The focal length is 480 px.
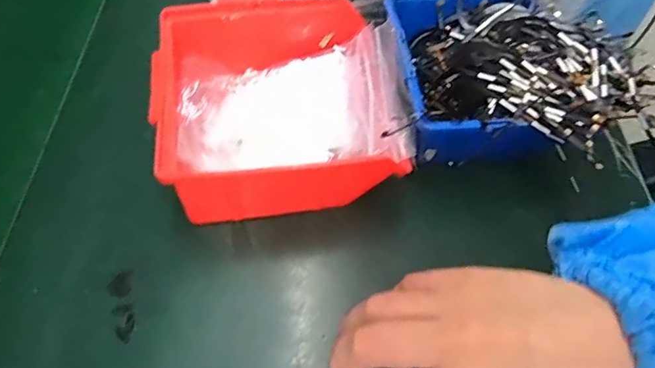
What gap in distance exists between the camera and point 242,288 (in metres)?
0.440

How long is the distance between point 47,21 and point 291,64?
0.263m

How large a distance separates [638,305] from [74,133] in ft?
1.334

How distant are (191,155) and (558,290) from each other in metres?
0.191

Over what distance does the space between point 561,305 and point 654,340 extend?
0.108 feet

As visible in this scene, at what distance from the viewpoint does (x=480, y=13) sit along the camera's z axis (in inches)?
12.56

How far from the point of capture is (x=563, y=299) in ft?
0.679

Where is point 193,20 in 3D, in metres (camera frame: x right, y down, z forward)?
(-0.083, -0.102, 0.293)

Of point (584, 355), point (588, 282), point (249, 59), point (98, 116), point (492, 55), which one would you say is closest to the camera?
point (584, 355)

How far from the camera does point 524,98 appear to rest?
271 mm

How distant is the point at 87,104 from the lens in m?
0.420

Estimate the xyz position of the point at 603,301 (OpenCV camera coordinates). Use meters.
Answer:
(0.116, 0.049, 0.207)

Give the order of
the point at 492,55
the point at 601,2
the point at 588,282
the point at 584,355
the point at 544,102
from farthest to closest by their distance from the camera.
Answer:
the point at 601,2 > the point at 492,55 > the point at 544,102 > the point at 588,282 > the point at 584,355

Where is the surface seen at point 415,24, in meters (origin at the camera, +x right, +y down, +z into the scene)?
(0.063, -0.114, 0.334)

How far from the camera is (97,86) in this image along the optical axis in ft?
1.407

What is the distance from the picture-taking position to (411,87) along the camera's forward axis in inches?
10.96

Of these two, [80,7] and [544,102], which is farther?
[80,7]

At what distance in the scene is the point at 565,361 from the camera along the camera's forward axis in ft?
0.634

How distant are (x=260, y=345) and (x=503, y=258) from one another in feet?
0.713

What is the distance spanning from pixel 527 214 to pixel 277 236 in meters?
0.176

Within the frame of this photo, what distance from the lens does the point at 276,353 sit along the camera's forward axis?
431 millimetres

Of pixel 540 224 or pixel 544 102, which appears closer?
pixel 544 102

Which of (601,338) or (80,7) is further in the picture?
(80,7)
